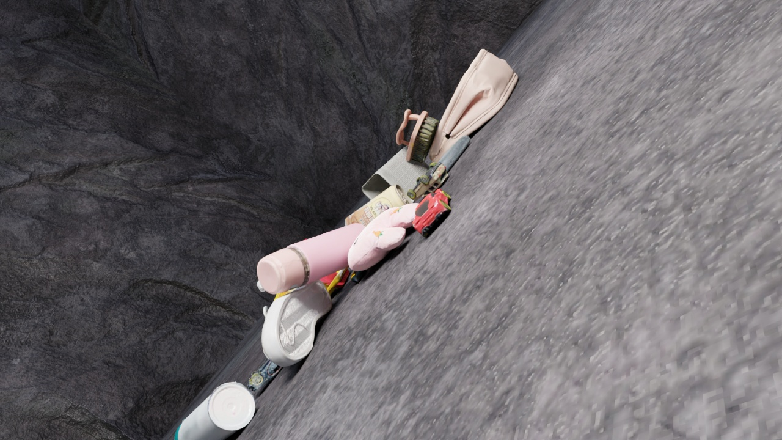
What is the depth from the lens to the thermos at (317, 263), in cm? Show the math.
Edges: (257, 265), (364, 227)
Physical span across the line of sight ~ 18.0 cm
Span in pixels = sqrt((364 - 257)**2 + (265 - 227)**2) = 114 px
Focal length ~ 560 px
Distance from the camera = focal length * physical span / span in pixels = 560 * 18.0 / 114 = 88.4 cm
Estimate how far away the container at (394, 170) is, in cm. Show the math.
Edges: (406, 149), (363, 193)
Physical span across the line of sight ~ 13.0 cm
Span in pixels = sqrt((406 - 363)**2 + (193 - 149)**2) = 62 px
Distance from the camera = focal length * physical span / span in pixels = 560 * 13.0 / 62 = 117.4 cm
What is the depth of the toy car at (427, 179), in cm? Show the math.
Edges: (410, 199), (445, 165)
Physical span across the line of sight ~ 8.0 cm
Span in pixels = sqrt((445 - 410)**2 + (199 - 165)**2) = 49 px
Distance from the camera = focal length * physical span / span in pixels = 560 * 8.0 / 49 = 91.4 cm
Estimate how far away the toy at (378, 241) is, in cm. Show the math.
Edges: (347, 262), (419, 203)
Physical span across the line of sight ~ 13.8 cm
Span in pixels = sqrt((419 - 347)**2 + (262 - 203)**2) = 93 px
Distance from the camera = focal length * physical span / span in pixels = 560 * 13.8 / 93 = 83.1 cm
